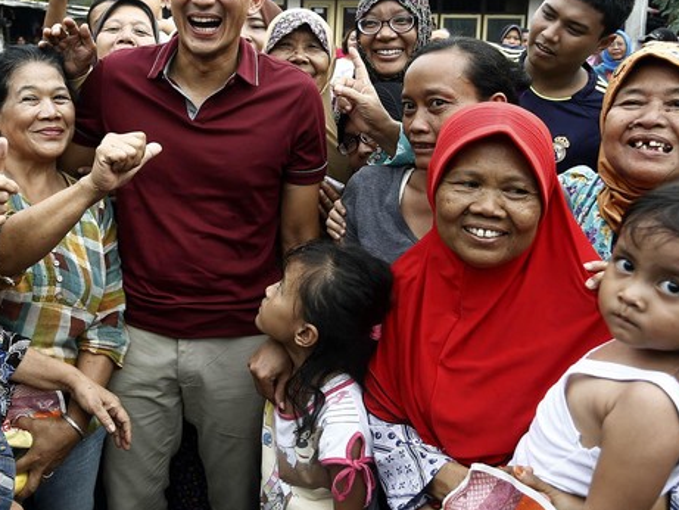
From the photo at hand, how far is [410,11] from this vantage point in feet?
10.4

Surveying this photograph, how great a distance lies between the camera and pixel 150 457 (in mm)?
2517

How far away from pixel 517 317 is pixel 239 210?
43.1 inches

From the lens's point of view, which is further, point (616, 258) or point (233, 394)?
point (233, 394)

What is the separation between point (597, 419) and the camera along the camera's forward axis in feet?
4.72

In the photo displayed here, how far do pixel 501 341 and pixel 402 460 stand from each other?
0.40m

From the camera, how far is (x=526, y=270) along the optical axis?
176 centimetres

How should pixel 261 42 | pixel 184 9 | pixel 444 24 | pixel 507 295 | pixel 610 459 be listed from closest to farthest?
1. pixel 610 459
2. pixel 507 295
3. pixel 184 9
4. pixel 261 42
5. pixel 444 24

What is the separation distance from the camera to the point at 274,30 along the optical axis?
10.9 feet

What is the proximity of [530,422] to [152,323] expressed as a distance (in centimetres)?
136

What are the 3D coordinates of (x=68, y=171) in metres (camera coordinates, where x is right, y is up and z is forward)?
(-1.01, 0.31, 2.46)

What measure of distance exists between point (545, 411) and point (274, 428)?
3.06 feet

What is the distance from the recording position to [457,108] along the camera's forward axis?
83.1 inches

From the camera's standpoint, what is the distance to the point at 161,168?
2.33 m

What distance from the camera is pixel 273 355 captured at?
2.15m

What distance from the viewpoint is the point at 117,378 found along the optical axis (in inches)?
95.1

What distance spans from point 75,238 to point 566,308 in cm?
153

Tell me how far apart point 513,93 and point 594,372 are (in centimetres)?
111

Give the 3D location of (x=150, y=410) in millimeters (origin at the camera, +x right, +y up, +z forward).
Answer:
(-700, -576, 2483)

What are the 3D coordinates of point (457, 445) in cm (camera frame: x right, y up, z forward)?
(29, -48, 174)

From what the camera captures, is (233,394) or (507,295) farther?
(233,394)

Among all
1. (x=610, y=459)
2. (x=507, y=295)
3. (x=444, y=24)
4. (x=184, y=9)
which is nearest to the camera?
(x=610, y=459)

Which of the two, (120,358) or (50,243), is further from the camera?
(120,358)
